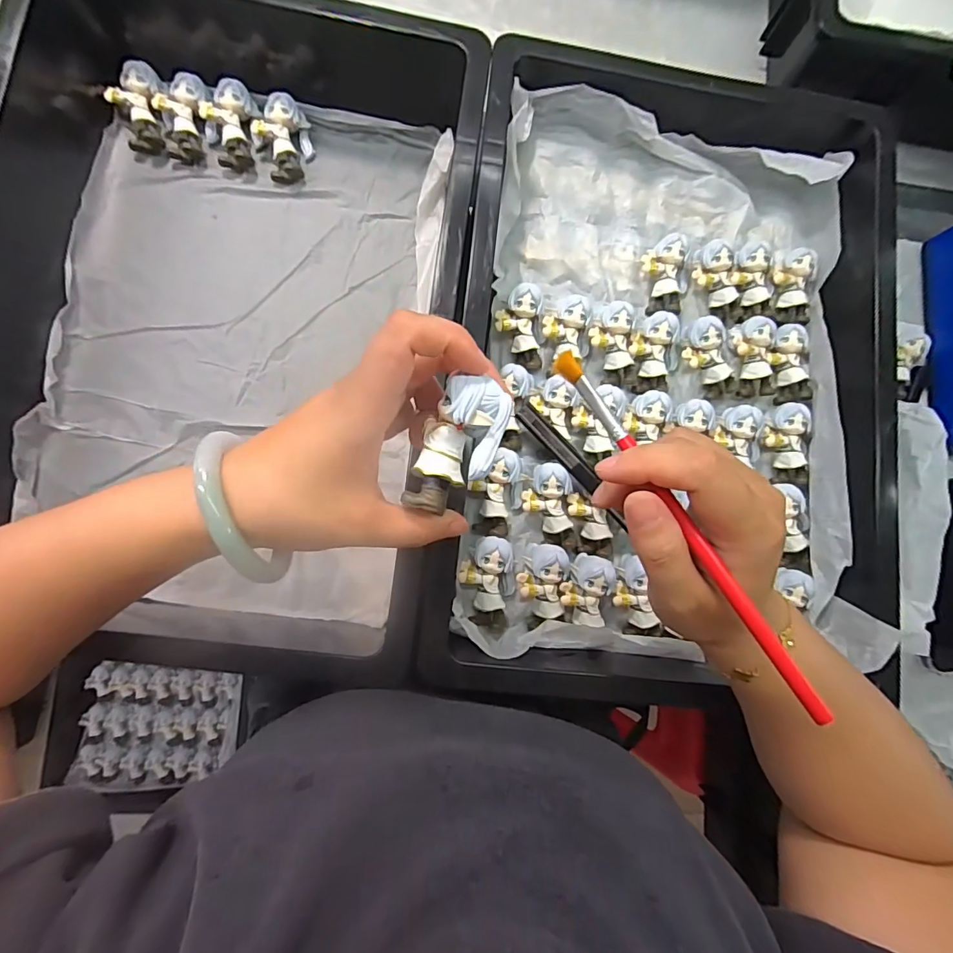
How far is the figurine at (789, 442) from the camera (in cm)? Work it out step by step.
Opposite edges: (787, 402), (781, 480)
Real size ~ 6.2 cm
Apparent size = sqrt((787 - 781)**2 + (480 - 402)**2) = 78 px
Focal length ~ 480 px
Depth = focal length * real size / apparent size = 480 * 6.2 / 78 = 38.2 cm
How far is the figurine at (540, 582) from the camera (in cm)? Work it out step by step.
Opposite edges: (543, 543), (543, 620)
Real size ~ 5.5 cm
Apparent size = 620 - 543 = 77 px
Depth = focal length * real size / apparent size = 480 * 5.5 / 77 = 34.3 cm
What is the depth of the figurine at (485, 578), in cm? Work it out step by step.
Opposite edges: (492, 536), (478, 625)
Real size ~ 6.4 cm
Apparent size = sqrt((492 - 478)**2 + (625 - 536)**2) = 90 px
Depth = focal length * real size / apparent size = 480 * 6.4 / 90 = 34.1 cm
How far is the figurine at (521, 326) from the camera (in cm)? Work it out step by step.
Opposite edges: (529, 282), (528, 369)
Real size ~ 6.6 cm
Apparent size = sqrt((529 - 528)**2 + (369 - 282)**2) = 87 px
Depth = focal length * real size / apparent size = 480 * 6.6 / 87 = 36.4 cm
